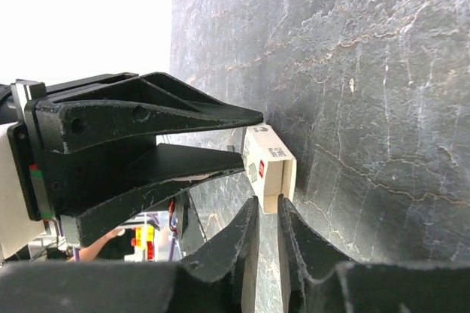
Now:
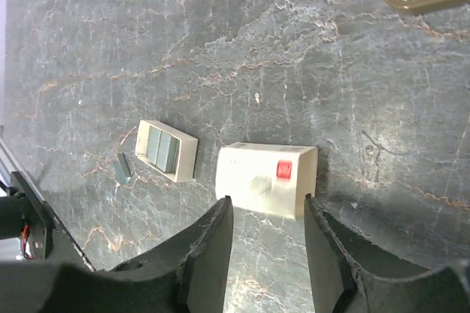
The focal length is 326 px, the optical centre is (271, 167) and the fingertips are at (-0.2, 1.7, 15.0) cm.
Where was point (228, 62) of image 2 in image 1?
[324, 42]
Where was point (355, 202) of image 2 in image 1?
out of view
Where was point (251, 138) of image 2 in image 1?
[342, 138]
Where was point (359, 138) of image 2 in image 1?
out of view
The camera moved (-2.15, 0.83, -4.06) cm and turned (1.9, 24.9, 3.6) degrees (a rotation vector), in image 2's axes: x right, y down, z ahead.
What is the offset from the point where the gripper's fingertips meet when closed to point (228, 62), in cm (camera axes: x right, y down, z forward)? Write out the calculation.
In image 1: (324, 42)
Lens distortion: small
Corrected for the turn = (324, 42) rotated by (-1.9, -24.9, -3.6) degrees = (172, 52)
Parallax in x = 172 - 228 = -56 px
Pixels from centre = 172 - 271 = -99 px
Depth = (focal length * move right - pixels from centre * move ahead) / parallax = (326 * (-2.15) - (-99) * (-4.06)) / (-56) = (-700.9 - 401.94) / (-56) = -1102.84 / (-56) = 19.7 cm
Right of the camera = (x - centre x) * depth / focal length = (228 - 271) * 19.7 / 326 = -2.6 cm
Down from the camera = (y - centre y) * depth / focal length = (62 - 167) * 19.7 / 326 = -6.3 cm
From the fingertips = (right, down, depth) - fingertips = (-2.6, -6.3, 19.7) - (-0.2, 1.7, 15.0) = (-2.4, -8.0, 4.7) cm
Between the fingers? no
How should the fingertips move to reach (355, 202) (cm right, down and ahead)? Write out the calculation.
In image 1: out of view, so can't triangulate
Depth: about 14.6 cm
Right of the camera = (x - centre x) * depth / focal length = (355 - 271) * 14.6 / 326 = 3.8 cm
Down from the camera = (y - centre y) * depth / focal length = (202 - 167) * 14.6 / 326 = 1.6 cm
From the fingertips = (right, down, depth) - fingertips = (3.8, 1.6, 14.6) - (-0.2, 1.7, 15.0) = (4.0, -0.1, -0.4) cm
Between the fingers? maybe
